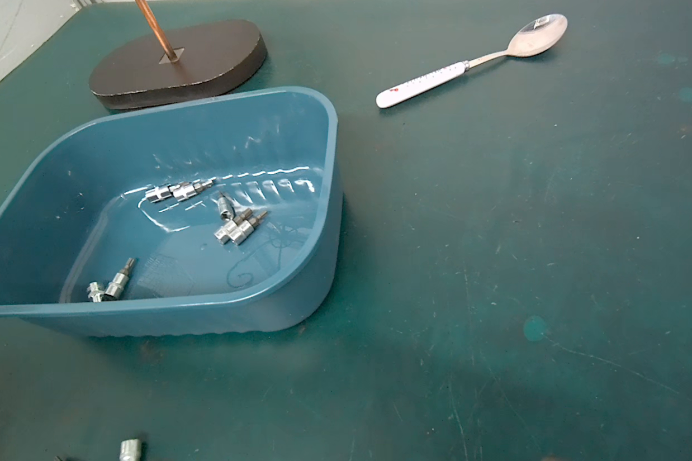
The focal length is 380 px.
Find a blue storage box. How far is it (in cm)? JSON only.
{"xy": [76, 218], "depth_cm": 32.0}
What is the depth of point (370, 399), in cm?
22.1
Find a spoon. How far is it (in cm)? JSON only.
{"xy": [542, 32], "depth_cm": 35.3}
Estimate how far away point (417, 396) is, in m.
0.217
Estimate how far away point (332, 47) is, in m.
0.437
